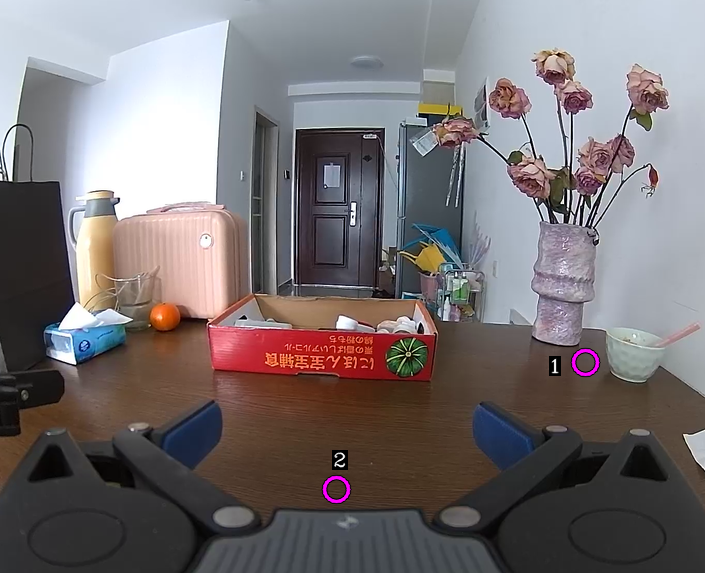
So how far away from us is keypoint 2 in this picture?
11.8 in.

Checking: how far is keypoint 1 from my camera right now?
23.4 in.

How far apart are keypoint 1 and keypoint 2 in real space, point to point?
20.7 in.

